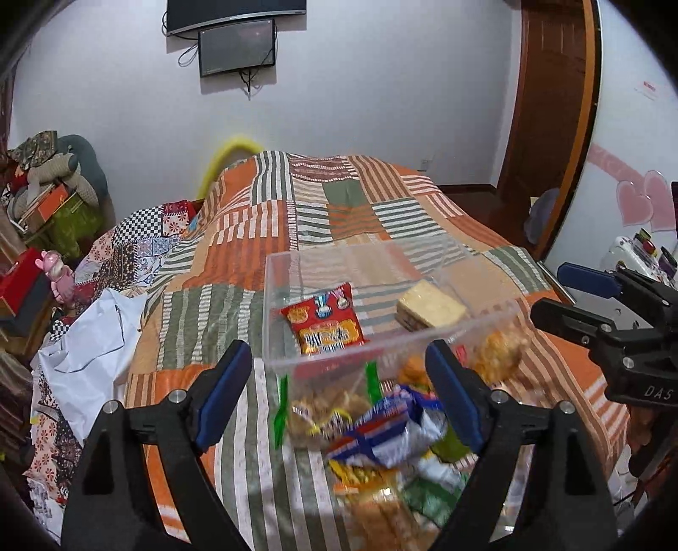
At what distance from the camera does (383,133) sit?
1.509 metres

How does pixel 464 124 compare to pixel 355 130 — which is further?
pixel 464 124

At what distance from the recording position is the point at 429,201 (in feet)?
2.081

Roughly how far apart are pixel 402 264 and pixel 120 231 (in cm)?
100.4

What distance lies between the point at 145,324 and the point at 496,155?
8.467 ft

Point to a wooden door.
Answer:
(551, 106)

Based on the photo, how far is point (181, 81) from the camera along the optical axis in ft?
2.950

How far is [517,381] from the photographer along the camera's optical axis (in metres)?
0.232

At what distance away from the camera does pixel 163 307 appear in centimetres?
31.9

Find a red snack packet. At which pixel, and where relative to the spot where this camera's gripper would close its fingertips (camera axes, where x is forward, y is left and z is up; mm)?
[324, 324], offset (149, 17, -21)

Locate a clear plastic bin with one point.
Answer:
[271, 297]

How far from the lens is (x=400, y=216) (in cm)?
59.5

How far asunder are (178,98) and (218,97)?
23.6cm

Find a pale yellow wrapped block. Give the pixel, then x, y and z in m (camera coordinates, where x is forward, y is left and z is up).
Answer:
[430, 305], at (0.285, -0.104, -0.037)

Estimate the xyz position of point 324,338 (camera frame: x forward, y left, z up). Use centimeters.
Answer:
(26.4, 1.6, -6.6)

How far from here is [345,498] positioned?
0.142 m

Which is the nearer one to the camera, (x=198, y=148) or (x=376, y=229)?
(x=376, y=229)

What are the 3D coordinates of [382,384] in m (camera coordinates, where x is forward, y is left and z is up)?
(0.210, -0.037, -0.096)

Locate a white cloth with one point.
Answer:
(89,352)

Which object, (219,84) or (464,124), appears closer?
(219,84)

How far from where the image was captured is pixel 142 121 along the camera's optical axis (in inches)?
36.96

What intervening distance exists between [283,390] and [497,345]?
0.201 m
